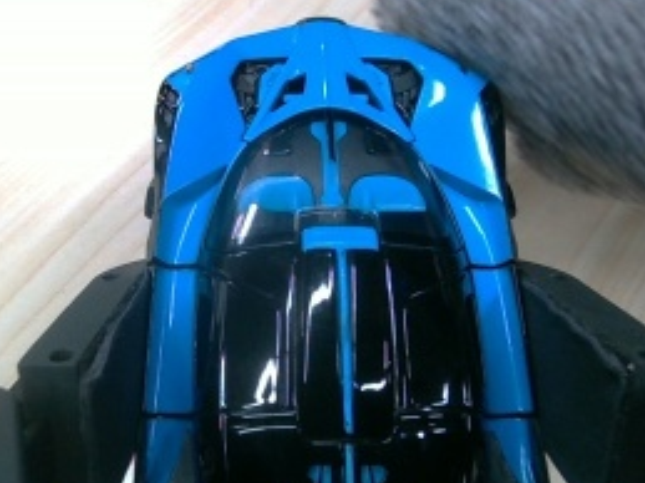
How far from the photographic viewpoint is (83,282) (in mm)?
171

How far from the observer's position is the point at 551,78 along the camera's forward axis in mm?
124

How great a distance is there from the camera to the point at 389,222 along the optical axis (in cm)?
8.5

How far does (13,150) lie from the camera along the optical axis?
19.4cm

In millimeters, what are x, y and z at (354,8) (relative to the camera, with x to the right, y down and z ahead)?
(13, -98, 234)

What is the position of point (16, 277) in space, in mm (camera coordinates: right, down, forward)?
(-102, 12, 170)

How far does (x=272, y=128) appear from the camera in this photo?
0.09 meters

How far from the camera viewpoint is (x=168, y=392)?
73 mm

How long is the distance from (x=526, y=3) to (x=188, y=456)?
0.12 metres

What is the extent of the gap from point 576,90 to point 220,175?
0.272ft

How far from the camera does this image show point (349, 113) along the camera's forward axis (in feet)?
0.31

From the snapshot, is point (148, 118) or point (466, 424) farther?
point (148, 118)

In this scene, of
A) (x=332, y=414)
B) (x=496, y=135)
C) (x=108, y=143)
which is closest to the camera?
(x=332, y=414)

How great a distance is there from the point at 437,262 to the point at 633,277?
12.6 centimetres

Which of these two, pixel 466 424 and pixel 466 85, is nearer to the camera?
pixel 466 424

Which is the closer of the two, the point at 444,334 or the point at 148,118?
the point at 444,334

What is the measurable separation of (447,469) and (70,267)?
0.14 metres

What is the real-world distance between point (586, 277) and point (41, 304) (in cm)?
17.5

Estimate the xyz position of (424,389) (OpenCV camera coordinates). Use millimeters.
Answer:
(14, 20, 75)

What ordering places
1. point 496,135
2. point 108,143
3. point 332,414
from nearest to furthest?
point 332,414 → point 496,135 → point 108,143

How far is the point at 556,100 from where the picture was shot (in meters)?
0.12

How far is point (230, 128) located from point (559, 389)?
0.06 m

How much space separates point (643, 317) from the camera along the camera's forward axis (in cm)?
17.3
